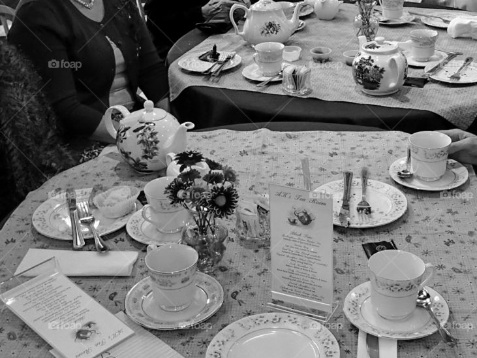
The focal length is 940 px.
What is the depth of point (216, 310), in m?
1.438
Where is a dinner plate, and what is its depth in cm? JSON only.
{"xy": [273, 357], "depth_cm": 135.6}
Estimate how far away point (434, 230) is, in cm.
164.1
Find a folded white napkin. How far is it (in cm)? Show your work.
Pixel: (81, 262)
Opposite edges: (22, 260), (134, 262)
Apparent span = sqrt((134 - 22)^2 + (262 - 260)^2) = 112 px
Real span: about 18.6 cm
Depth = focal length * real span / apparent span = 940 * 18.6 / 112 = 156.1 cm
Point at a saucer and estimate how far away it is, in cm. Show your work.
Pixel: (393, 328)
Opposite edges: (344, 311), (446, 321)
Apparent span = sqrt((446 - 344)^2 + (321 - 311)^2) = 102 px
Real span: about 15.3 cm
Depth = focal length * real span / apparent span = 940 * 15.3 / 102 = 141.0 cm
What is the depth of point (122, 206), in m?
1.688
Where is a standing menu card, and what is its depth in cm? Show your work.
Pixel: (302, 250)
Opposite edges: (297, 189), (308, 314)
Apparent span = sqrt((308 - 297)^2 + (314 - 189)^2) = 125 px
Real span: about 19.0 cm
Depth = focal length * real span / apparent span = 940 * 19.0 / 125 = 142.9 cm
